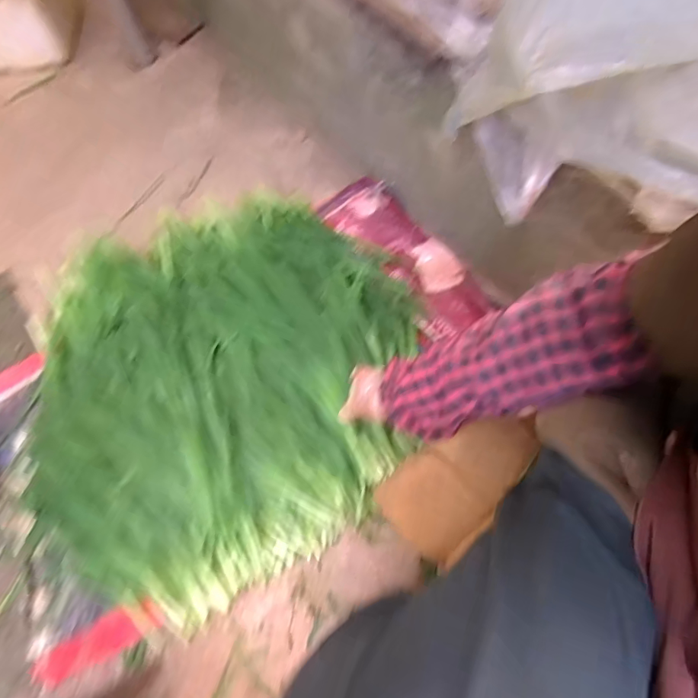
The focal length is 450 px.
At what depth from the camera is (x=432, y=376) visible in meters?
0.501

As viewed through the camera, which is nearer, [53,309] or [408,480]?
[408,480]

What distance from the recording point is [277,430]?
2.185ft

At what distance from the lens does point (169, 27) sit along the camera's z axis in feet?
4.484

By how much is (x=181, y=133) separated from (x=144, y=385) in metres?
0.717

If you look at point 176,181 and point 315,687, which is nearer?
point 315,687

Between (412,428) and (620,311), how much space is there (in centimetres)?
25.0

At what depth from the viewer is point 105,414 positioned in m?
0.643

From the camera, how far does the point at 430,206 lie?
2.983 ft

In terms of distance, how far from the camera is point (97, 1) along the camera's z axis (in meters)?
1.100

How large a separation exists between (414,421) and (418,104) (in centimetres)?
54.0

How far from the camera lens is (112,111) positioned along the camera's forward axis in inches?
43.38

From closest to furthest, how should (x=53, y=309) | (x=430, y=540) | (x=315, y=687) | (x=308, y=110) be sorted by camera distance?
1. (x=315, y=687)
2. (x=430, y=540)
3. (x=53, y=309)
4. (x=308, y=110)

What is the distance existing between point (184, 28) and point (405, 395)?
146.0 cm

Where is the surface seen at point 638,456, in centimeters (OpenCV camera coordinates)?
(21.9, 8.2, 34.6)

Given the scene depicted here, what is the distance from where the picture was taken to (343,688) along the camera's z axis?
0.250 metres

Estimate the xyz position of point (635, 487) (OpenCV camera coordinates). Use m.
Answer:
(0.215, 0.104, 0.342)

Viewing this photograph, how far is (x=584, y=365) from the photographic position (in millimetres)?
384

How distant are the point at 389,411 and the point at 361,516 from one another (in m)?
0.241

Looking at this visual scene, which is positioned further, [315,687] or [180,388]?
[180,388]

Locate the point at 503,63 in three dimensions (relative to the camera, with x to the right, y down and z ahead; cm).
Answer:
(20.1, -37.1, 58.8)

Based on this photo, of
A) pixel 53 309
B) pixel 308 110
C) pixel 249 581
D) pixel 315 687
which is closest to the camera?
pixel 315 687

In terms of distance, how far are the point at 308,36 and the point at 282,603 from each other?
100.6 cm
